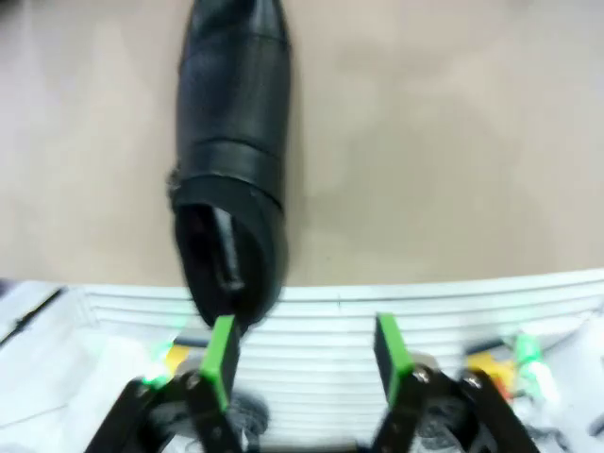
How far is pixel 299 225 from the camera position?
29.2cm

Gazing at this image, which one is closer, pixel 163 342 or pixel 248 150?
pixel 248 150

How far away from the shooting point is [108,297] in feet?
1.826

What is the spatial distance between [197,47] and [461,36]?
192mm

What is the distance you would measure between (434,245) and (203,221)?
0.193 m

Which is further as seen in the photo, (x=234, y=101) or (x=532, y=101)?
(x=532, y=101)

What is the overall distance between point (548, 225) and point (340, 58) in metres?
0.235

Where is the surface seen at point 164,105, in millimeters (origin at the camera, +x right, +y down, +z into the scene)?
(-117, -108, 261)

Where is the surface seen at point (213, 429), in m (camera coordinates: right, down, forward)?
(-0.024, 0.054, 0.081)

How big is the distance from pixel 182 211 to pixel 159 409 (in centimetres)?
13.4

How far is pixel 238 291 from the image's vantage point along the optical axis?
0.743 feet

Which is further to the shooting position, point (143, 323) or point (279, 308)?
point (143, 323)

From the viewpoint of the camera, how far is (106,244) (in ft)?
1.088

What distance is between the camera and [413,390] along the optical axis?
89 mm

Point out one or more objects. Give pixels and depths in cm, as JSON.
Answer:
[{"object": "lone black loafer", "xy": [231, 142], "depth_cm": 19.2}]

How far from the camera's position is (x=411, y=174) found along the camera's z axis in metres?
0.260

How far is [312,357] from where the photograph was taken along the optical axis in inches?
21.12

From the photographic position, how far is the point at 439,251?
0.284 metres
